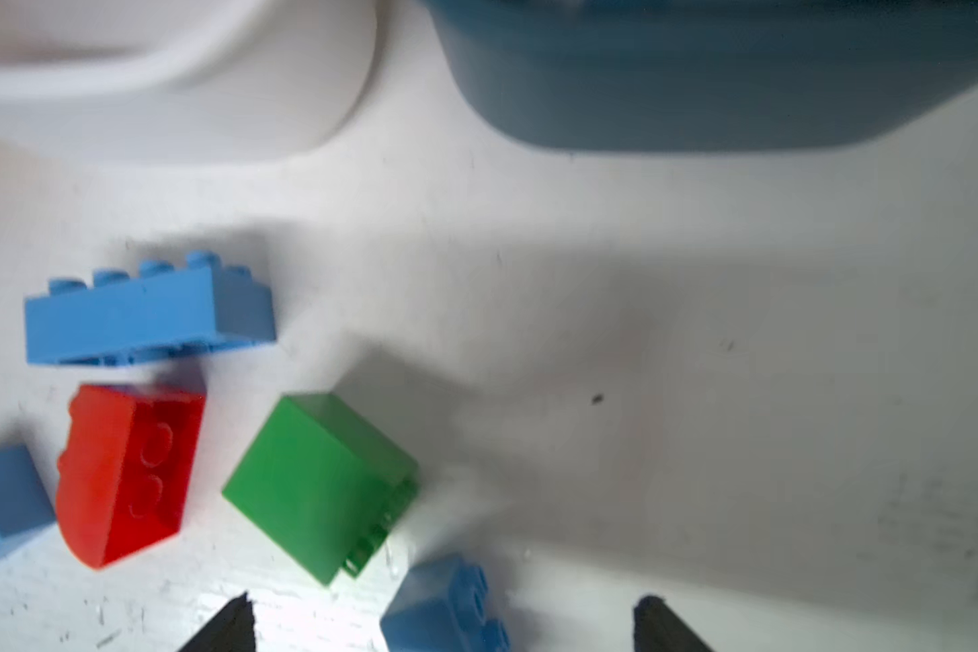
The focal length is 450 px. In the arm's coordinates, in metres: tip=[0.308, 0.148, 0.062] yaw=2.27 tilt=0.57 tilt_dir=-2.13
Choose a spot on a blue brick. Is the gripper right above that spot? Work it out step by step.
Blue brick: at (172, 312)
Spot straight below the gripper: (467, 557)
Error right in the image ≈ -0.082 m
Error up in the image ≈ 0.066 m
Image right, in the arm's axes = (cos(yaw), sin(yaw)) = (cos(2.27), sin(2.27)) = (-0.644, 0.765)
Image up, in the arm's axes = (-sin(yaw), cos(yaw)) = (-0.765, -0.644)
Move = error right * image right + error up * image up = -0.082 * (-0.644, 0.765) + 0.066 * (-0.765, -0.644) = (0.002, -0.105) m
Target = tip + move = (0.308, 0.148) + (0.002, -0.105) = (0.310, 0.043) m
Length of the move = sqrt(0.002^2 + (-0.105)^2) = 0.105 m
Lined up (within 0.02 m)? 0.105 >= 0.02, so no
